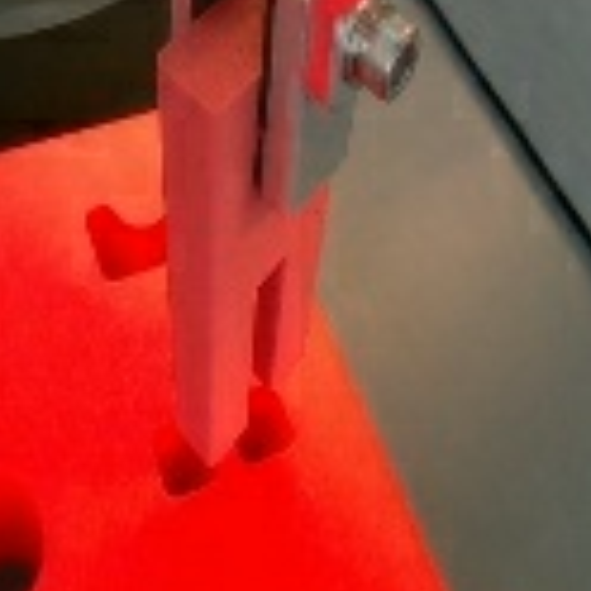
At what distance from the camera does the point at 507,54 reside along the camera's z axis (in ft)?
1.32

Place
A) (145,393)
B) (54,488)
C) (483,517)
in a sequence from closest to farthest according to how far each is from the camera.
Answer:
(54,488) < (145,393) < (483,517)

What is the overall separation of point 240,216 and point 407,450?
172mm

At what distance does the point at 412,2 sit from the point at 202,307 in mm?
317

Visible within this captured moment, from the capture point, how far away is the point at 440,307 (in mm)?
334

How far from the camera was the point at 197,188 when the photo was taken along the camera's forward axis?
0.14 meters

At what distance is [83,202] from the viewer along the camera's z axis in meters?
0.26

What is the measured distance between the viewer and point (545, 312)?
0.34 m

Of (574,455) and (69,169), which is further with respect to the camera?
(574,455)

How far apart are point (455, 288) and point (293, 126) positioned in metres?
0.22

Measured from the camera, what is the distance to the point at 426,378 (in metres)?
0.32

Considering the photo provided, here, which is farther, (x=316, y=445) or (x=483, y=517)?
(x=483, y=517)

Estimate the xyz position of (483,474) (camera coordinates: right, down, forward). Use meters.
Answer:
(0.072, 0.052, 0.301)

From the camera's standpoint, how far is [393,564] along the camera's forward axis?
0.734 ft

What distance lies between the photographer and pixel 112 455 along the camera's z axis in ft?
0.72

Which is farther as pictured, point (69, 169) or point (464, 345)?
point (464, 345)

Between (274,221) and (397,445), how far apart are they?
15.8cm

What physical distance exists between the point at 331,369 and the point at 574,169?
7.34 inches

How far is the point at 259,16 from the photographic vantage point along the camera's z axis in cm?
13.3

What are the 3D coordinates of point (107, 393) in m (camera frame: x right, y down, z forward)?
(-0.059, 0.023, 0.230)

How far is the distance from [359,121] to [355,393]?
0.16 meters

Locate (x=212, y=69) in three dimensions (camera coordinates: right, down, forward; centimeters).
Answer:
(-1.5, -3.0, 12.9)

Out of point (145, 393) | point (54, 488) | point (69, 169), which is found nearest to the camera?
point (54, 488)
